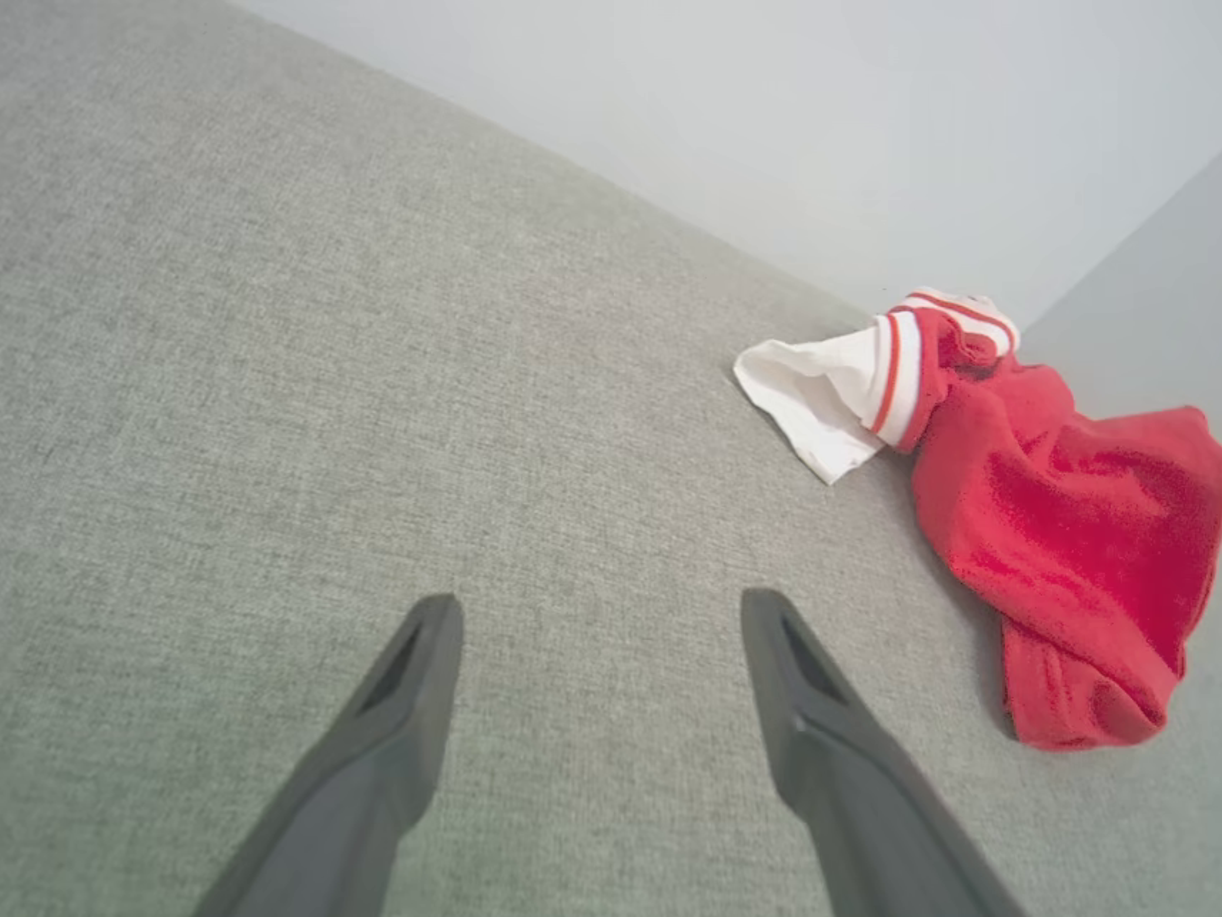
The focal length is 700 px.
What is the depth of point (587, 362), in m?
0.25
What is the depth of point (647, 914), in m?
0.16
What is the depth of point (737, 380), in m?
0.29
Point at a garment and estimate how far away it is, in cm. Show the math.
Pixel: (1074, 504)
Edges: (898, 307), (1184, 669)
Size in pixels = √((1184 − 898)² + (669 − 307)²) = 461 px
Real size ≈ 16.9 cm
Depth = focal length × real size / size in pixels = 700 × 16.9 / 461 = 25.7 cm
